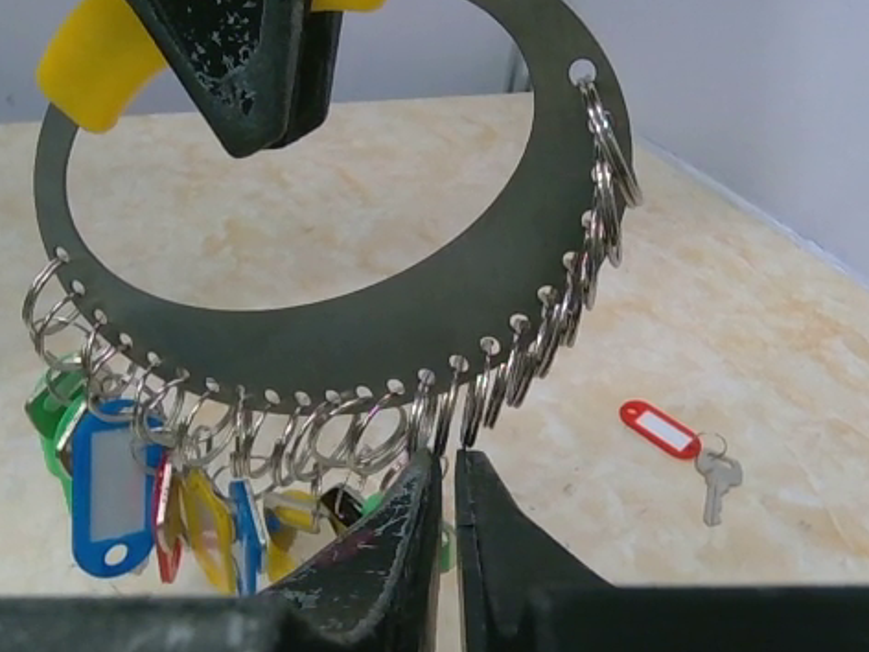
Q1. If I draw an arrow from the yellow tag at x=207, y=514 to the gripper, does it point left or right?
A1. right

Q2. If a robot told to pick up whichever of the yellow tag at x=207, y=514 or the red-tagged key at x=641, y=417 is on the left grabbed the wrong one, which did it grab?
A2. the red-tagged key

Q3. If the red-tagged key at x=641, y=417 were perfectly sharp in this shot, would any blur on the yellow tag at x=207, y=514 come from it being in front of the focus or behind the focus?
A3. in front of the focus

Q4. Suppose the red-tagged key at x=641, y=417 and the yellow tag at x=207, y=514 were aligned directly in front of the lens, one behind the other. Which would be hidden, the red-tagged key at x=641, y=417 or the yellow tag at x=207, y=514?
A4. the red-tagged key

